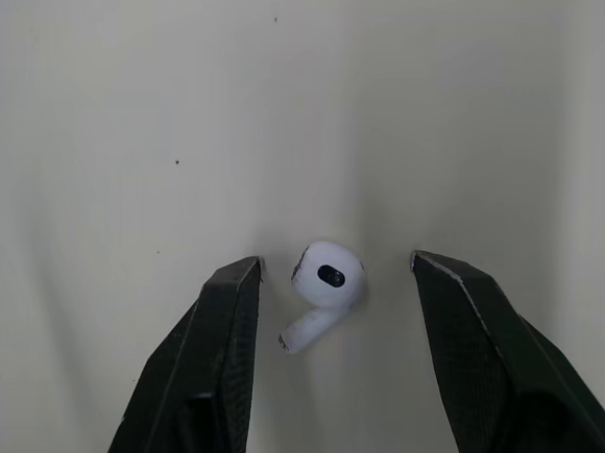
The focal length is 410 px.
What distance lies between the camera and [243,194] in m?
0.10

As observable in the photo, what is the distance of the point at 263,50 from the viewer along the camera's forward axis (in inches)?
3.62

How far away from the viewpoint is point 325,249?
9.7 cm

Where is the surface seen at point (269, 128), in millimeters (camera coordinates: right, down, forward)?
(-8, -23, 96)

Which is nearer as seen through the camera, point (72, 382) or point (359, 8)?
point (359, 8)

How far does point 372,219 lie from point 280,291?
2.9 centimetres

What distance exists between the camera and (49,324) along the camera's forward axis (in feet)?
0.37

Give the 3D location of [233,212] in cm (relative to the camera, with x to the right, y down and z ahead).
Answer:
(-1.7, -0.3, 10.0)

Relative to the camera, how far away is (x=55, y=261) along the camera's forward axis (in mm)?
109

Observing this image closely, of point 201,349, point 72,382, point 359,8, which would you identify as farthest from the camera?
point 72,382

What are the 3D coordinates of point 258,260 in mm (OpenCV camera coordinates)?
(-11, 8, 99)

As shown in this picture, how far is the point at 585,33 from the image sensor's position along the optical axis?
88mm

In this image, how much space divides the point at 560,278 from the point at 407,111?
2.17 inches

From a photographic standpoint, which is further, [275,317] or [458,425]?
[275,317]

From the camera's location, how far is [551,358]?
63mm

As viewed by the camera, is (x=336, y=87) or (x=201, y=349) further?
(x=336, y=87)

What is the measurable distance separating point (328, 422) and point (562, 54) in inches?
4.12

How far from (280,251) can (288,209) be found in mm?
11

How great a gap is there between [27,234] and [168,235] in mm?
40

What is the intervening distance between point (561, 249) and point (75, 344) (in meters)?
0.13

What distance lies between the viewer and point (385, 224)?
0.320 feet

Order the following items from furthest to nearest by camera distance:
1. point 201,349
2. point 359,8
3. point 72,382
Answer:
1. point 72,382
2. point 359,8
3. point 201,349

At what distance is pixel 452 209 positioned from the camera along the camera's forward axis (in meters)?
0.10
